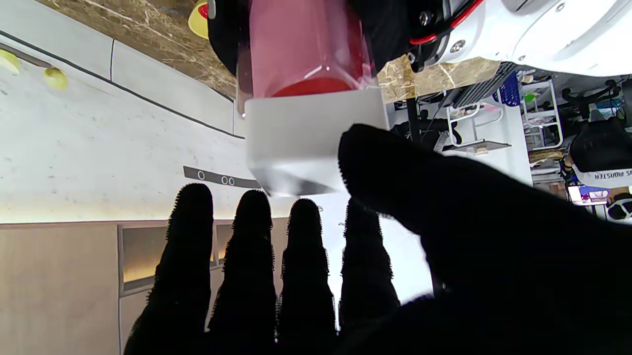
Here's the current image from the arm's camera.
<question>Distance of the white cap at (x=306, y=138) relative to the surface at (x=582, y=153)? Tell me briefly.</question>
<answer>The surface at (x=582, y=153) and the white cap at (x=306, y=138) are 287.9cm apart.</answer>
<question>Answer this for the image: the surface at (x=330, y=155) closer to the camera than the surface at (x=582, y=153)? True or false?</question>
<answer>true</answer>
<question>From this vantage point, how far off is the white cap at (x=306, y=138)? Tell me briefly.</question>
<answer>The white cap at (x=306, y=138) sits 10.7cm from the camera.</answer>
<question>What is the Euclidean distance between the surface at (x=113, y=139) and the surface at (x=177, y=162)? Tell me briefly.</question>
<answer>The surface at (x=177, y=162) lies at a distance from the surface at (x=113, y=139) of about 18.0cm.</answer>
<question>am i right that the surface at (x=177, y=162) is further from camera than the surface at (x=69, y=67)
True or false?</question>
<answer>true</answer>
